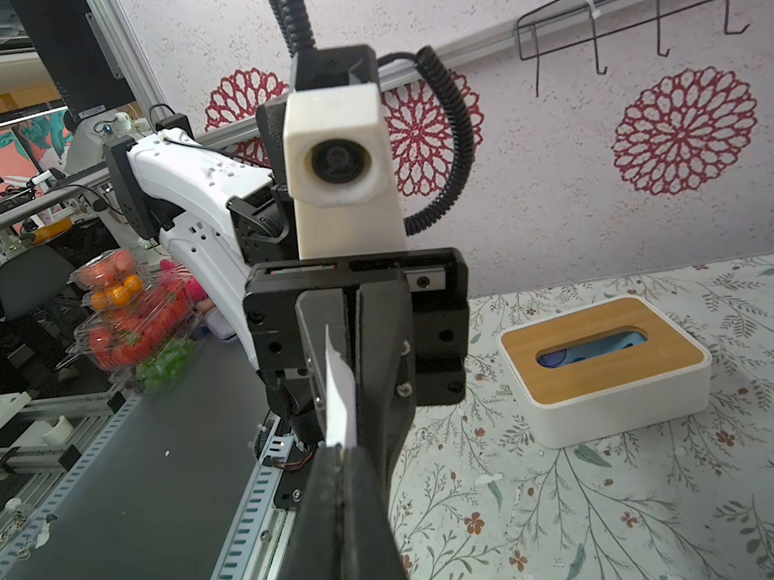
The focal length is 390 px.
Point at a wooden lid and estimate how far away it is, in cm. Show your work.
Position in the image: (665, 354)
Edge pixels: (517, 370), (673, 327)
Span in pixels = √((673 − 517)² + (370 − 327)²) = 162 px
Physical span ≈ 17.1 cm
Distance from the camera = focal length × physical span / span in pixels = 390 × 17.1 / 162 = 41.2 cm
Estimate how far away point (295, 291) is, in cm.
16.8
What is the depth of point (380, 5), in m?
0.575
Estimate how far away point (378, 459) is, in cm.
11.8
